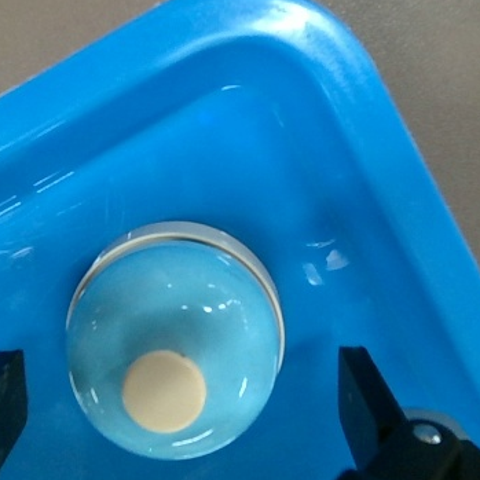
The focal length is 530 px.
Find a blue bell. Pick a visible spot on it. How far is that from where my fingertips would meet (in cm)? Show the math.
Where the fingertips would meet: pixel (181, 358), depth ≈ 16.4 cm
Blue bell: pixel (175, 337), depth ≈ 13.2 cm
Ahead = object depth - fingertip depth = 13.2 - 16.4 = -3.2 cm
Right of the fingertips ≈ 0.1 cm
Down from the fingertips ≈ -1.7 cm
Total distance = sqrt(ahead^2 + right^2 + down^2) = sqrt((-3.2)^2 + 0.1^2 + (-1.7)^2) = 3.6 cm
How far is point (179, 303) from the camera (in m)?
0.135
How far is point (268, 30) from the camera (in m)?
0.127
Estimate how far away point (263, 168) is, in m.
0.160
